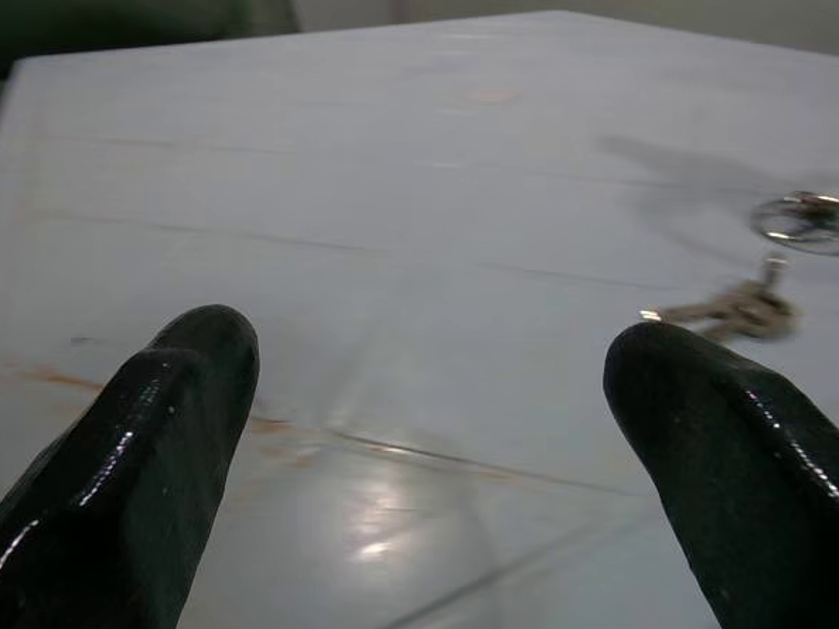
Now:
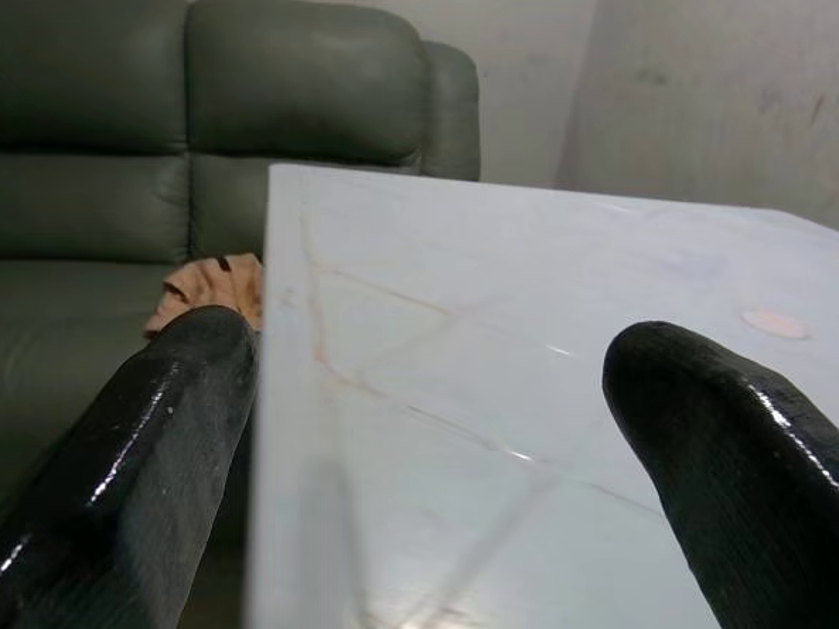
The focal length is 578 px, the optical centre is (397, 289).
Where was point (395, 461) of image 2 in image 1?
[83, 261]
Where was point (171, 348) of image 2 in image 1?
on the gripper
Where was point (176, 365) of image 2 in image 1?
on the gripper
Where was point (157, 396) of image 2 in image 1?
on the gripper
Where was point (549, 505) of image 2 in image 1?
[223, 260]
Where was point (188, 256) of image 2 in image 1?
hidden
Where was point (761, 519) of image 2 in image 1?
on the gripper
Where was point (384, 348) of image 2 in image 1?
[104, 185]
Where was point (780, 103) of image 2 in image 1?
out of view
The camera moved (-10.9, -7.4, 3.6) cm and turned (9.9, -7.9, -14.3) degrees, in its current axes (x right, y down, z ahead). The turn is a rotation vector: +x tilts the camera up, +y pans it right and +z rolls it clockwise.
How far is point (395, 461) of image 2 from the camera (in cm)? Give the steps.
In image 1: (83, 261)
Lens distortion: small
Without the rotation = (83, 261) rotated by (-9.9, 7.9, 14.3) degrees = (183, 296)
Disparity in x = 183 - 395 = -212 px
Pixels from centre = 183 - 397 = -214 px
Depth = (focal length × move right - pixels from centre × move ahead) / disparity = (578 × (-10.9) - (-214) × 3.6) / (-212) = (-6300.2 - (-770.4)) / (-212) = -5529.8 / (-212) = 26.1 cm
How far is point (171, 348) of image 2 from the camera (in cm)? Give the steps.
In image 1: it moves with the camera, so can't triangulate
Estimated depth ≈ 7.8 cm
